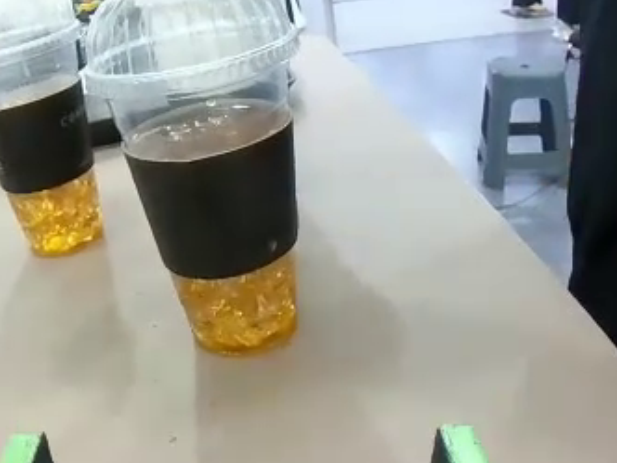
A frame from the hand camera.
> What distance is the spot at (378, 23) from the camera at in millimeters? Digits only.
4358
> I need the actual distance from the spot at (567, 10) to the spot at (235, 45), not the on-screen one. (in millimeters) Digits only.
4288
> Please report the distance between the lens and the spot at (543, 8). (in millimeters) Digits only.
4677
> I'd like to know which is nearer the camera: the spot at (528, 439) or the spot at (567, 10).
spot at (528, 439)
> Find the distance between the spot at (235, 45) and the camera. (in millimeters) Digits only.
247
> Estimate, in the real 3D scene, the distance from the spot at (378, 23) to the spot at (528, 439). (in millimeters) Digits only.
4379
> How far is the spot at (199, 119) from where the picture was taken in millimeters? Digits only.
251
